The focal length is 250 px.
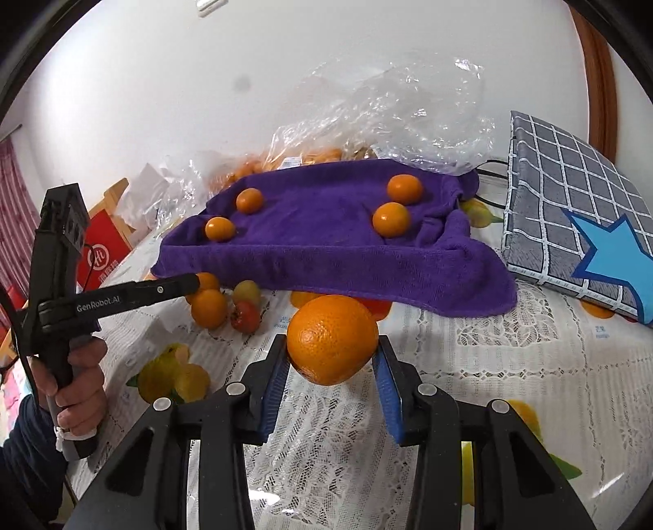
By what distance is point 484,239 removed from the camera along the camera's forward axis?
0.205 m

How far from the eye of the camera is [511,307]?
0.141 m

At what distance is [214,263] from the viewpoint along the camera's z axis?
226mm

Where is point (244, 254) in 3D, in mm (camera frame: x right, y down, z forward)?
(-74, -20, 206)

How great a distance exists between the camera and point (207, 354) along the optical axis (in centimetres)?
17.6

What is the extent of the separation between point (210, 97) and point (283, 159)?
1.024 feet

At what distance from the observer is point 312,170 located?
35.1cm

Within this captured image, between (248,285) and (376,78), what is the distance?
435mm

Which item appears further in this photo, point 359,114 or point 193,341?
point 359,114

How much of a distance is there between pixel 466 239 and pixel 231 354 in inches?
7.27

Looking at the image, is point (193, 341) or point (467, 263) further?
point (193, 341)

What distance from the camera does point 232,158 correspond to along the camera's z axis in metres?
0.468

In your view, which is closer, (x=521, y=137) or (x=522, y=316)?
(x=522, y=316)

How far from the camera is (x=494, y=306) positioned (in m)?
0.143

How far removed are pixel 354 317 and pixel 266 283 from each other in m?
0.128

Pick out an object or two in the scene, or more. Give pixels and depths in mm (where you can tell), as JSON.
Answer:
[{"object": "red box", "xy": [102, 252]}, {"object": "tablecloth", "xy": [510, 367], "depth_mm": 115}, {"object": "checked cushion", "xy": [571, 204]}]

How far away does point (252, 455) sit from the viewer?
11.0 centimetres

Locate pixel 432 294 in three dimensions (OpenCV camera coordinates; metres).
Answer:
(0.066, 0.011, 0.156)
